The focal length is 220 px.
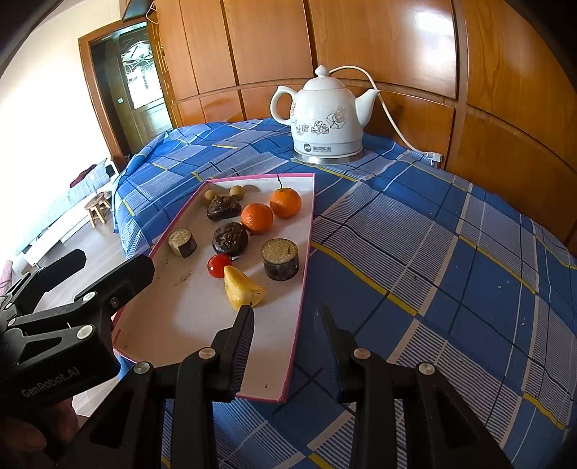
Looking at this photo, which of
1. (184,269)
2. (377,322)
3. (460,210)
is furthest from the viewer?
(460,210)

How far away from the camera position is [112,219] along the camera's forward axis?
1.50 metres

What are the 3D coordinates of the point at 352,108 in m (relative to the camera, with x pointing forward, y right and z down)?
(0.332, 0.127, -0.264)

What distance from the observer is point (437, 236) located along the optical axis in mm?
246

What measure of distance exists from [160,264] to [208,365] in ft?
0.75

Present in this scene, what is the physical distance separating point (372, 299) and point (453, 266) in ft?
0.41

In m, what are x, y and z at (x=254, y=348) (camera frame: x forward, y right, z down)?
(0.178, -0.026, 0.083)

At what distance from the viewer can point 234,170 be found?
0.40 metres

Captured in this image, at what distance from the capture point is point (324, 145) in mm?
379

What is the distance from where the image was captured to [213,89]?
78.5 cm

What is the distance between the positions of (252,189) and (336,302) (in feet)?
0.77

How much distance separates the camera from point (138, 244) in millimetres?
285

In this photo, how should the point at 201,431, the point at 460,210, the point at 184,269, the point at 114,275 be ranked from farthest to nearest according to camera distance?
1. the point at 460,210
2. the point at 184,269
3. the point at 114,275
4. the point at 201,431

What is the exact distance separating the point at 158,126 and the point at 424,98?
14.779 ft

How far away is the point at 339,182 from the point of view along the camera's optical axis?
1.142ft

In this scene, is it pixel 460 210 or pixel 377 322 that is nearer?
pixel 377 322

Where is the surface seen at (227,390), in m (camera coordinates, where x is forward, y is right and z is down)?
(0.063, -0.019, 0.047)

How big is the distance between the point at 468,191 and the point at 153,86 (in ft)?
15.93

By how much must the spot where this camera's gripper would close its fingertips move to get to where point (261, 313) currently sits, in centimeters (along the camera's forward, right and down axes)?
(7.2, -2.2, 2.1)

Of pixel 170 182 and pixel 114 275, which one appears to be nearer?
pixel 114 275

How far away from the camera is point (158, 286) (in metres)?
0.24

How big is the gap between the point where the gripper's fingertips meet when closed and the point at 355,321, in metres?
0.09

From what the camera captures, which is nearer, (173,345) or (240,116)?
(173,345)

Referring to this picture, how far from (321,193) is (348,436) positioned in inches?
12.33

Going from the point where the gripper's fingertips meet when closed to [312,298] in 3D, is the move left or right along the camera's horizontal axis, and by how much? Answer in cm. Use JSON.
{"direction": "right", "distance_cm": 2.7}

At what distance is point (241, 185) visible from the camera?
0.35 meters

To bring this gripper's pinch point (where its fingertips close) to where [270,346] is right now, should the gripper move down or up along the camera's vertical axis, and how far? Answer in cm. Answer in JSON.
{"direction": "down", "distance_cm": 4.4}
